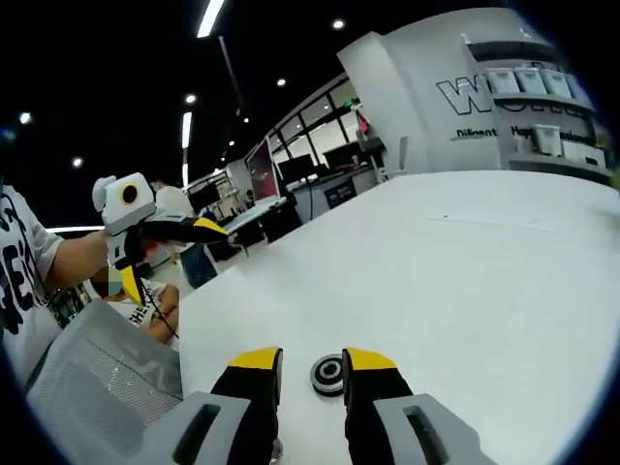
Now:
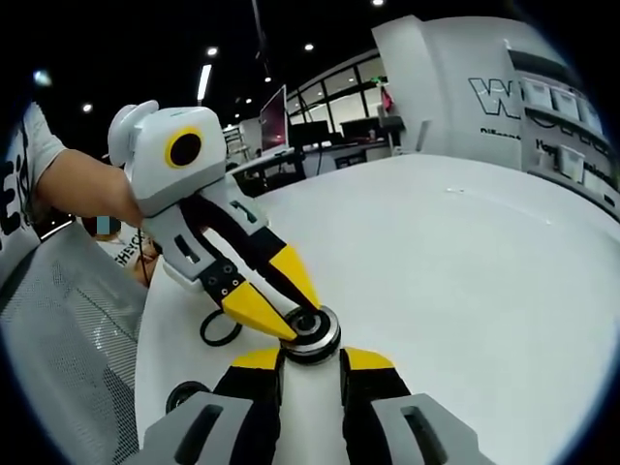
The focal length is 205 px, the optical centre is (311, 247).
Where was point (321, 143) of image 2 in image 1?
[308, 177]
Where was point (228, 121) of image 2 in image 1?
[215, 166]
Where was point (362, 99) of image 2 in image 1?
[340, 124]
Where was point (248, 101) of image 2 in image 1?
[231, 143]
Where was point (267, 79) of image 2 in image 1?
[246, 120]
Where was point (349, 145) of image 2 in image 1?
[335, 176]
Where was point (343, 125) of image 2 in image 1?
[326, 155]
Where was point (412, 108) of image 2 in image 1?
[388, 125]
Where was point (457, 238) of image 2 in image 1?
[443, 273]
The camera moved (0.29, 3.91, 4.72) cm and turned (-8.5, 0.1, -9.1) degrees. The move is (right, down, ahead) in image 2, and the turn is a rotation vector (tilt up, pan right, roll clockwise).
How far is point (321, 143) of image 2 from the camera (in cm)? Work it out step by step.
In image 1: (308, 177)
Lens distortion: too large to triangulate
Estimated depth ≈ 228.8 cm
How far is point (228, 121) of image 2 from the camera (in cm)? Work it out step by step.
In image 1: (215, 166)
Lens distortion: too large to triangulate
Estimated depth ≈ 388.8 cm
